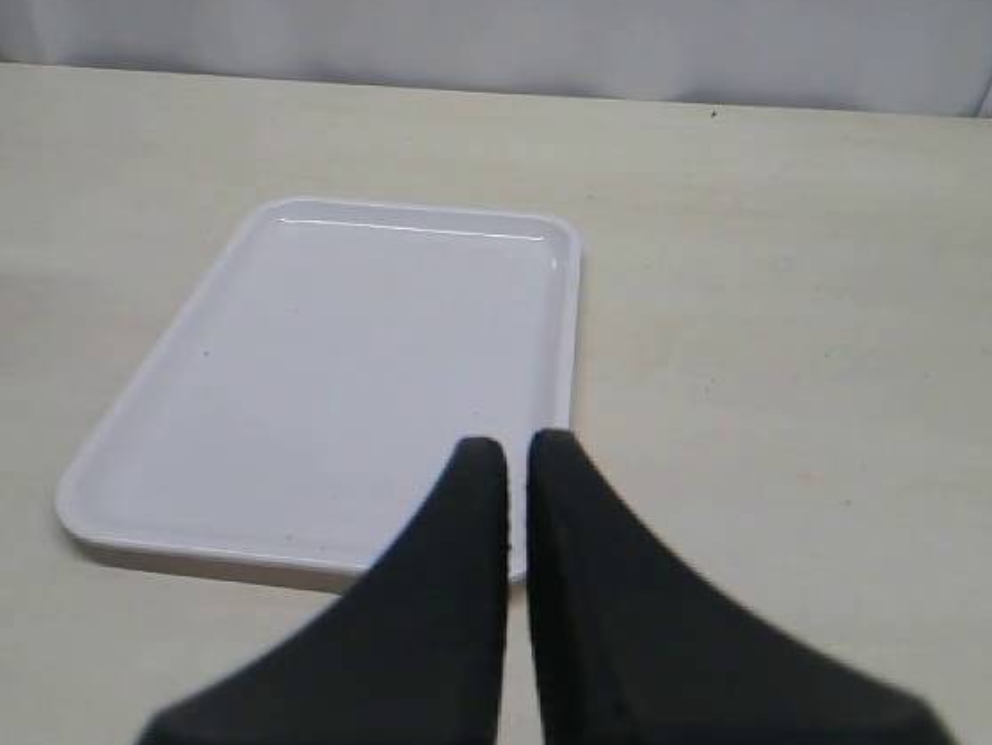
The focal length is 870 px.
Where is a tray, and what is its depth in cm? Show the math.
Location: (351, 338)
Endpoints: (139, 370), (569, 405)
Apparent span = sqrt((569 - 139)**2 + (405 - 370)**2) = 431 px
Physical span ~ 20.0 cm
Distance from the camera = focal length * physical span / apparent span = 870 * 20.0 / 431 = 40.4 cm
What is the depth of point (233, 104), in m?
0.69
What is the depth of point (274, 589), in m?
0.32
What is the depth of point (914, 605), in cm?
32.2
